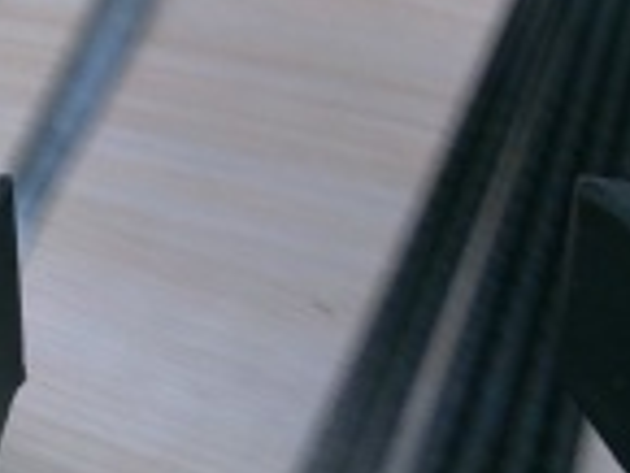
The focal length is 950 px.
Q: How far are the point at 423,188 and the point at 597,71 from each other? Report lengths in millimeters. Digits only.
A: 39
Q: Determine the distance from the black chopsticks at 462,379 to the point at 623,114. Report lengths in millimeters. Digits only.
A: 57
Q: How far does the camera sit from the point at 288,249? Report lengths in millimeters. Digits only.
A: 153
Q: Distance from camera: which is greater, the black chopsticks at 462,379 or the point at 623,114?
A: point at 623,114
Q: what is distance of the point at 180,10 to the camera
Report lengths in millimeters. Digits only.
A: 175
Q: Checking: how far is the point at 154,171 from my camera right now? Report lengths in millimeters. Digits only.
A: 158
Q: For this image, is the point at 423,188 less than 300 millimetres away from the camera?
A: Yes.
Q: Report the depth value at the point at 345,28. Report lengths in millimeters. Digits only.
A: 175
